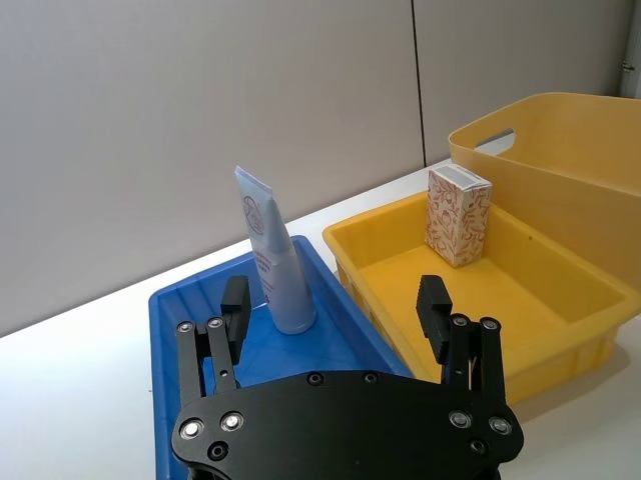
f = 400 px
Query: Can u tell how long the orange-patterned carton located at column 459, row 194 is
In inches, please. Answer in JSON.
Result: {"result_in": 3.9}
